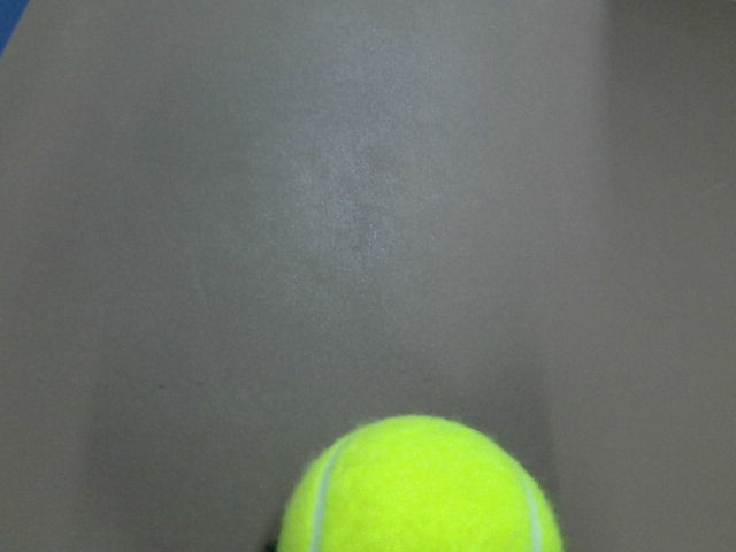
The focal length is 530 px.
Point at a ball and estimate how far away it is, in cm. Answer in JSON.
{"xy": [409, 483], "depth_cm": 11.8}
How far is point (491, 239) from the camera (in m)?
0.207
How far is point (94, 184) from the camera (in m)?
0.184
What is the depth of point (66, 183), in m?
0.182
